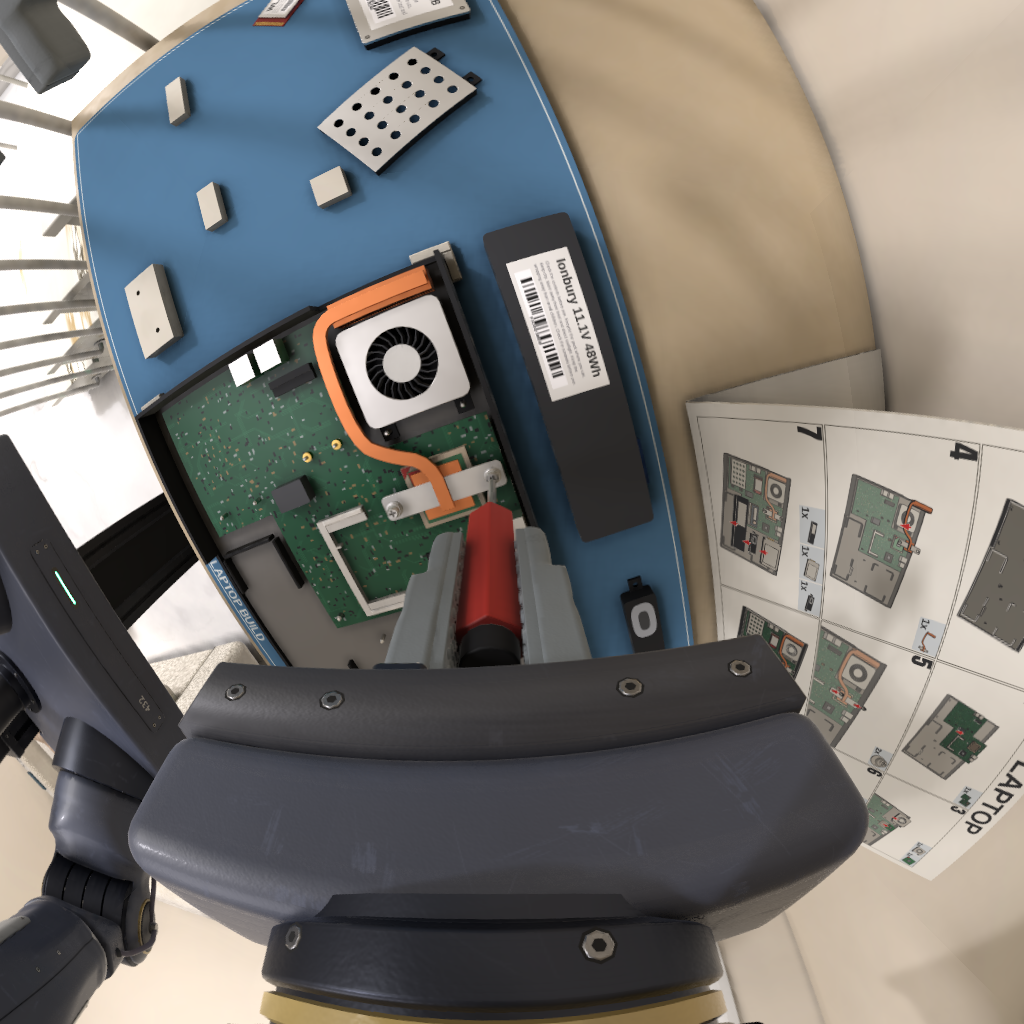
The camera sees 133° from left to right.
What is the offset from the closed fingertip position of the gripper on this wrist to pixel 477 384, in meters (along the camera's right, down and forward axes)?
(-0.012, -0.089, 0.086)

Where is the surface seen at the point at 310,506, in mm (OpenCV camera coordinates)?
(-131, -4, 267)

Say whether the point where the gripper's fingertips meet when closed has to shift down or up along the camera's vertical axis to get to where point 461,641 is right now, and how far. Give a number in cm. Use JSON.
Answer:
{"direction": "down", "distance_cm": 1.9}

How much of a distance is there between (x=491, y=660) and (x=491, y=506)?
0.086 meters

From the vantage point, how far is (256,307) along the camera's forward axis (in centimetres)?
22.4

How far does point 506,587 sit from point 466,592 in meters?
0.012

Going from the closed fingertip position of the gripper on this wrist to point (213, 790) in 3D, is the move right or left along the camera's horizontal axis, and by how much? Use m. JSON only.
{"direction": "left", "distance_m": 0.036}

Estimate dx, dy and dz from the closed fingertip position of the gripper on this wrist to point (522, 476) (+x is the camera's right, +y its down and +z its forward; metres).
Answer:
(0.014, -0.038, 0.111)

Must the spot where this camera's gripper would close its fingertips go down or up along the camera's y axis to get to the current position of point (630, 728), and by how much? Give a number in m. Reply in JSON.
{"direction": "down", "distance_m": 0.017}

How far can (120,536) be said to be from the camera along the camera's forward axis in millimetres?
560

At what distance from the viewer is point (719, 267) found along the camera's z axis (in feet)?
0.767

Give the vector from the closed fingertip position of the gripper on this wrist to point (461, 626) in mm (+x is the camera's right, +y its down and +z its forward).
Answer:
(-5, 15, -50)

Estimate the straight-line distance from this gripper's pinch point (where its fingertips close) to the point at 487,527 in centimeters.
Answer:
1.0

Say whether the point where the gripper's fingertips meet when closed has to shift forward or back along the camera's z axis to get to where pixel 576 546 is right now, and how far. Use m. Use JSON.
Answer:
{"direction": "forward", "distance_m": 0.132}

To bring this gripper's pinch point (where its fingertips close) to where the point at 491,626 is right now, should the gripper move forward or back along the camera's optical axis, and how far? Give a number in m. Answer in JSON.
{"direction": "back", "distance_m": 0.053}

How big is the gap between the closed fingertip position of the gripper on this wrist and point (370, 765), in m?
0.111

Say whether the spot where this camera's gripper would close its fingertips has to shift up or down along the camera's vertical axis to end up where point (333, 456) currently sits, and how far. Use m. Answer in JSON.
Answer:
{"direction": "up", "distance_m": 0.050}

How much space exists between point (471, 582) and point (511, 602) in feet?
0.052

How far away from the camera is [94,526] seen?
114.1cm

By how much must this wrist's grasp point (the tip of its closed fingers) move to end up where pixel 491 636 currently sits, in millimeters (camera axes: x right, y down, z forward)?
(3, 15, -57)
